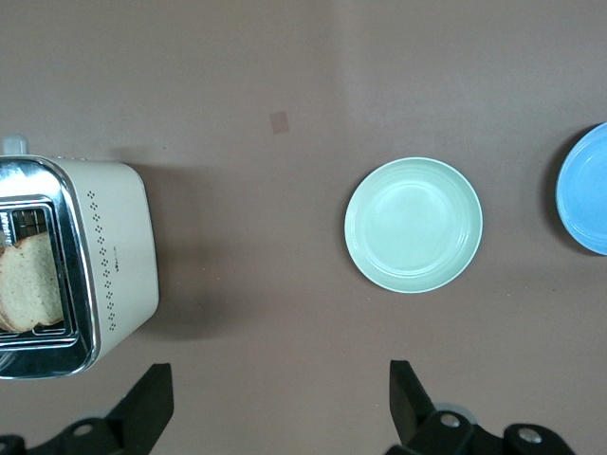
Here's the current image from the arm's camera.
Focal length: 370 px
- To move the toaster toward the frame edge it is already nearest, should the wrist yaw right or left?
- Right
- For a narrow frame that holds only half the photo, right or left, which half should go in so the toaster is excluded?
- Right
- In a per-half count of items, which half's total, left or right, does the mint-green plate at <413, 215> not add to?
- Left
